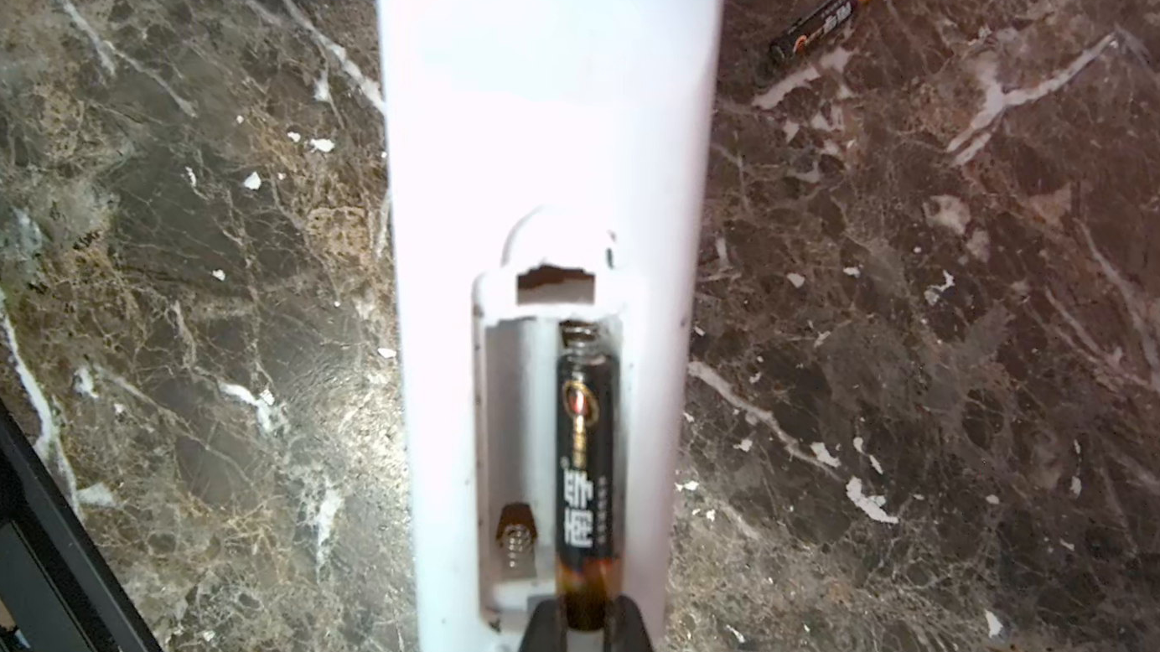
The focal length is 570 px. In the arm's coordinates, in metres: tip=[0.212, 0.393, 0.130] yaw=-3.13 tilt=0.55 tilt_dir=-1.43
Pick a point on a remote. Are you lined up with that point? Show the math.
Remote: at (546, 91)
Spot straight below the gripper: (598, 478)
Offset right in the picture: about -0.002 m
Offset up in the picture: about 0.076 m
Picture right, in the arm's axes = (cos(yaw), sin(yaw)) = (cos(-3.13), sin(-3.13)) = (-1.000, -0.012)
Picture up, in the arm's axes = (-sin(yaw), cos(yaw)) = (0.012, -1.000)
Move = offset right * picture right + offset up * picture up = -0.002 * (-1.000, -0.012) + 0.076 * (0.012, -1.000) = (0.003, -0.076) m
Goal = tip + move = (0.212, 0.393) + (0.003, -0.076) = (0.215, 0.317) m
Distance to move = sqrt(0.003^2 + (-0.076)^2) = 0.076 m
Lined up (within 0.02 m)? 0.076 >= 0.02, so no
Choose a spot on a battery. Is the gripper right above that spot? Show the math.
Battery: at (586, 447)
Spot straight below the gripper: (598, 478)
Offset right in the picture: about 0.002 m
Offset up in the picture: about 0.029 m
Picture right, in the arm's axes = (cos(yaw), sin(yaw)) = (cos(-3.13), sin(-3.13)) = (-1.000, -0.012)
Picture up, in the arm's axes = (-sin(yaw), cos(yaw)) = (0.012, -1.000)
Move = offset right * picture right + offset up * picture up = 0.002 * (-1.000, -0.012) + 0.029 * (0.012, -1.000) = (-0.002, -0.029) m
Goal = tip + move = (0.212, 0.393) + (-0.002, -0.029) = (0.210, 0.364) m
Distance to move = sqrt((-0.002)^2 + (-0.029)^2) = 0.029 m
Lined up (within 0.02 m)? 0.029 >= 0.02, so no
